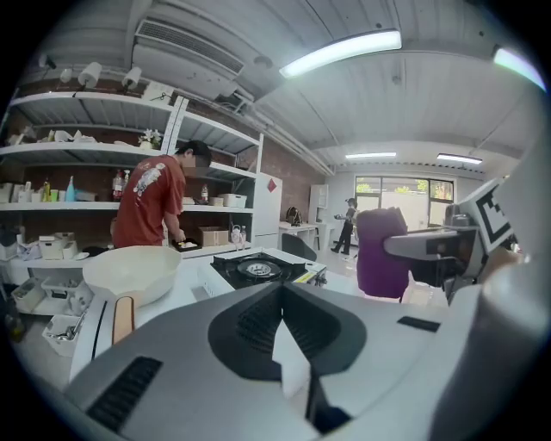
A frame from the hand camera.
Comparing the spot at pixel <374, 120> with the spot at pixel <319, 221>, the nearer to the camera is the spot at pixel <374, 120>.
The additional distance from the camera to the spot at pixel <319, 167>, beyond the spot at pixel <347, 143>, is 1.26 m.
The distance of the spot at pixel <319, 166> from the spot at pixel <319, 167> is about 0.04 m.
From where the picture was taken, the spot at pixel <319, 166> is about 3.78 m away.
